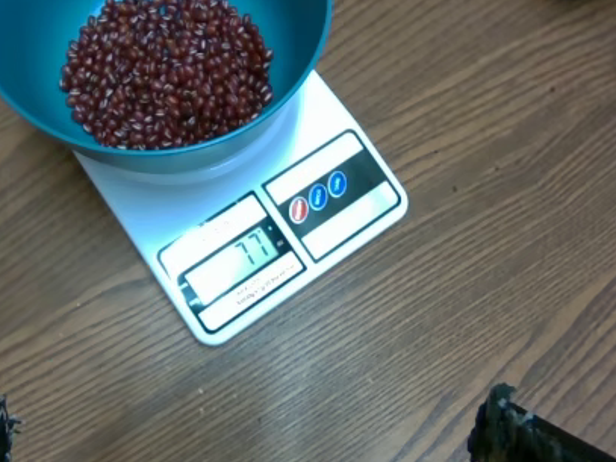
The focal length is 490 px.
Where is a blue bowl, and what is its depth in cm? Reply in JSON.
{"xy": [26, 11], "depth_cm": 25.2}
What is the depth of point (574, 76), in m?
0.341
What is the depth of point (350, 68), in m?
0.335
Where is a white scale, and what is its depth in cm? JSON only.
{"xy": [241, 226], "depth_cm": 28.4}
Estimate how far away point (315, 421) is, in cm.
27.9
